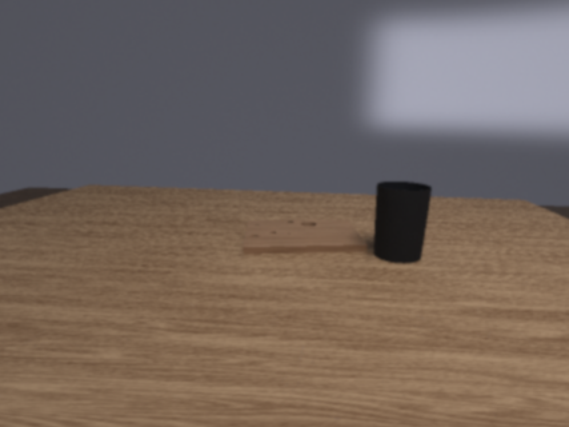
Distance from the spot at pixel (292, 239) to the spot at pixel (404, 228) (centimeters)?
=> 18.3 cm
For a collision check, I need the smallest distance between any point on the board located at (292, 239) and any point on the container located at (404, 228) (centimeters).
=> 1.0 cm
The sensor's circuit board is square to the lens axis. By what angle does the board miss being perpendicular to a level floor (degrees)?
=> 15°
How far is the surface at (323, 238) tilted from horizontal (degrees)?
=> 0°
